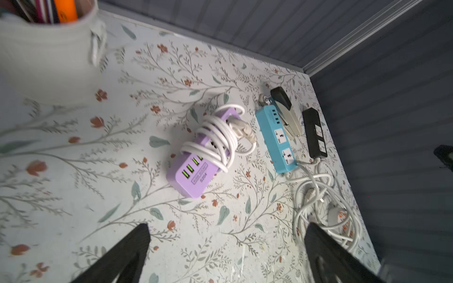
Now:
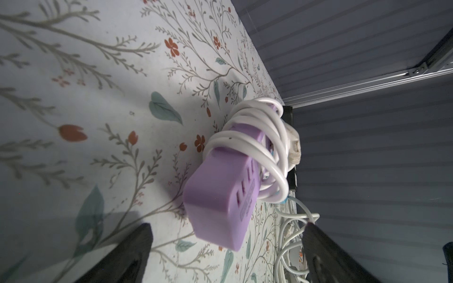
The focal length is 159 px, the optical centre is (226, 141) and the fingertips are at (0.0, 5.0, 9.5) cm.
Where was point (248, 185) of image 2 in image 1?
[197, 166]
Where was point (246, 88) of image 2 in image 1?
[228, 94]
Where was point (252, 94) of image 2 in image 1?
[237, 94]
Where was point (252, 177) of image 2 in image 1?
[202, 162]
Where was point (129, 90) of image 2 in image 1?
[139, 141]
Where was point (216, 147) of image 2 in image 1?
[183, 152]
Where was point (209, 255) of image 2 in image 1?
[205, 208]
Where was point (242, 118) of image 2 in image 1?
[200, 129]
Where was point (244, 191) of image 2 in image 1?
[191, 170]
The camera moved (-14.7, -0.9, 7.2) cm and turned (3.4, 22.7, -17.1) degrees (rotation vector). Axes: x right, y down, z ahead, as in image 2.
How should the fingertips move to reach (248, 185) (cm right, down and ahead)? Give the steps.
Same point in image 1: (197, 166)
Lens distortion: small
Corrected for the turn = (197, 166) rotated by (-3.4, -22.7, 17.1) degrees = (113, 159)
Shift in x = 113 - 248 = -135 px
Pixels from centre = 113 - 226 = -113 px
Depth = (focal length * move right - pixels from centre * move ahead) / shift = (159 * (-14.7) - (-113) * 7.2) / (-135) = (-2337.3 - (-813.6)) / (-135) = -1523.7 / (-135) = 11.3 cm
Right of the camera = (x - centre x) * depth / focal length = (248 - 226) * 11.3 / 159 = 1.6 cm
Down from the camera = (y - centre y) * depth / focal length = (185 - 141) * 11.3 / 159 = 3.1 cm
Offset = (right, down, depth) - fingertips = (1.6, 3.1, 11.3) - (0.0, 5.0, 9.5) = (1.6, -1.9, 1.8) cm
Is that point where the fingertips would close? no
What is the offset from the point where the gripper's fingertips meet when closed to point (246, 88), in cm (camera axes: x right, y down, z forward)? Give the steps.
Same point in image 1: (228, 94)
Lens distortion: small
Corrected for the turn = (228, 94) rotated by (-3.4, -22.7, 17.1) degrees = (177, 95)
Shift in x = 177 - 246 = -69 px
Pixels from centre = 177 - 226 = -49 px
Depth = (focal length * move right - pixels from centre * move ahead) / shift = (159 * (-14.7) - (-49) * 7.2) / (-69) = (-2337.3 - (-352.8)) / (-69) = -1984.5 / (-69) = 28.8 cm
Right of the camera ≈ 3.6 cm
Down from the camera ≈ -9.0 cm
Offset = (right, down, depth) - fingertips = (3.6, -9.0, 28.8) - (0.0, 5.0, 9.5) = (3.6, -14.0, 19.3) cm
Is that point where the fingertips would close? no
